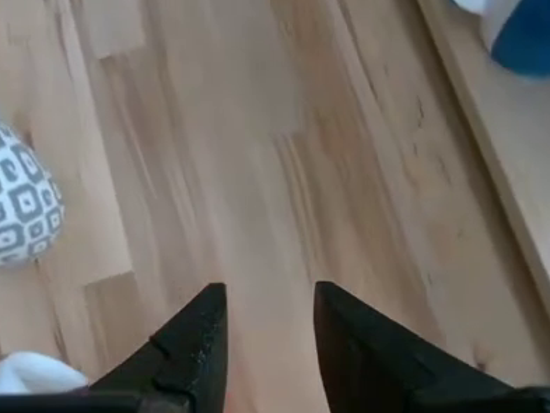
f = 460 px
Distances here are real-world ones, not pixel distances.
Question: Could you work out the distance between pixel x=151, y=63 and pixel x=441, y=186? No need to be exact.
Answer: approx. 201 mm

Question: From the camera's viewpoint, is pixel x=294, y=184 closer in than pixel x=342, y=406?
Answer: no

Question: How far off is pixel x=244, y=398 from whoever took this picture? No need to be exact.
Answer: approx. 252 mm

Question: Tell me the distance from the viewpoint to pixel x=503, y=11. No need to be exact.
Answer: approx. 225 mm

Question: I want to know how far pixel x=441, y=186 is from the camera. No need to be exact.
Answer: approx. 290 mm

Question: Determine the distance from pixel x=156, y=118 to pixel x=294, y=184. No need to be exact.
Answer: approx. 99 mm

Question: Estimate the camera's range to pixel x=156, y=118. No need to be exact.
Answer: approx. 289 mm

